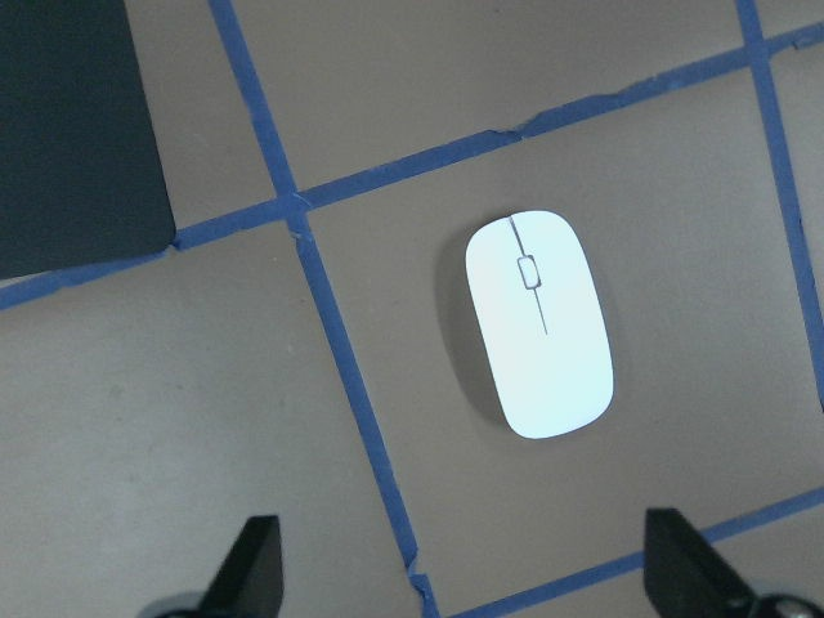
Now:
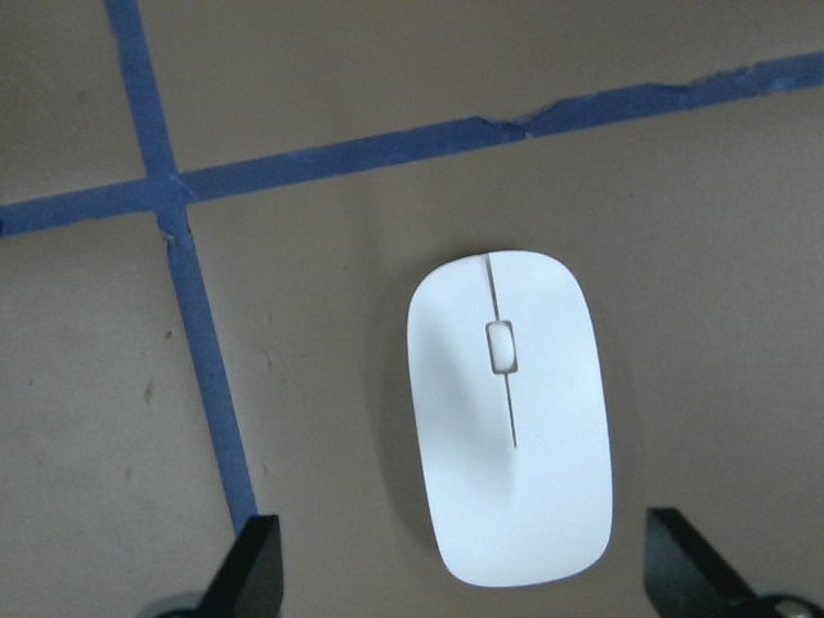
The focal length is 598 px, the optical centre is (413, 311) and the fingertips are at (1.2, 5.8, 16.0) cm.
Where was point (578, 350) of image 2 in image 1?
[577, 267]
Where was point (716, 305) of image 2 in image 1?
[657, 229]
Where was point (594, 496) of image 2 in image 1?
[599, 359]
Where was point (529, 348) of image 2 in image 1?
[547, 269]
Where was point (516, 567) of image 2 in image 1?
[556, 417]
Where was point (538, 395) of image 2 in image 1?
[556, 298]
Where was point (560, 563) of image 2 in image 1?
[585, 411]
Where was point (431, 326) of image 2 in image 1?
[482, 265]
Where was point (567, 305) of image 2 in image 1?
[565, 239]
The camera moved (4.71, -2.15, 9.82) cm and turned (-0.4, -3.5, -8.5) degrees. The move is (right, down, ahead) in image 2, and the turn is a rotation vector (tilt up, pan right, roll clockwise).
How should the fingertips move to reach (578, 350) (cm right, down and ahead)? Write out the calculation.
Same point in image 1: (577, 267)
Lens distortion: small
With the camera's turn undone = (577, 267) rotated by (0.4, 3.5, 8.5) degrees = (622, 290)
Disparity in y = 290 - 350 = -60 px
Pixels from centre = 290 - 311 = -21 px
Depth = (focal length * move down - pixels from centre * move ahead) / disparity = (598 * (-2.15) - (-21) * 9.82) / (-60) = (-1285.7 - (-206.22)) / (-60) = -1079.48 / (-60) = 18.0 cm
Right of the camera = (x - centre x) * depth / focal length = (578 - 413) * 18.0 / 598 = 5.0 cm
Down from the camera = (y - centre y) * depth / focal length = (350 - 311) * 18.0 / 598 = 1.2 cm
From the fingertips = (right, down, depth) - fingertips = (5.0, 1.2, 18.0) - (1.2, 5.8, 16.0) = (3.8, -4.6, 2.0) cm
Would closing now pinch that exact spot? no
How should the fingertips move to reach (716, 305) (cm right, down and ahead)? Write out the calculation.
Same point in image 1: (657, 229)
Lens distortion: small
With the camera's turn undone = (657, 229) rotated by (0.4, 3.5, 8.5) degrees = (711, 263)
Disparity in y = 263 - 305 = -42 px
Pixels from centre = 263 - 311 = -48 px
Depth = (focal length * move down - pixels from centre * move ahead) / disparity = (598 * (-2.15) - (-48) * 9.82) / (-42) = (-1285.7 - (-471.36)) / (-42) = -814.34 / (-42) = 19.4 cm
Right of the camera = (x - centre x) * depth / focal length = (716 - 413) * 19.4 / 598 = 9.8 cm
Down from the camera = (y - centre y) * depth / focal length = (305 - 311) * 19.4 / 598 = -0.2 cm
From the fingertips = (right, down, depth) - fingertips = (9.8, -0.2, 19.4) - (1.2, 5.8, 16.0) = (8.6, -6.0, 3.4) cm
Would closing now pinch that exact spot? no
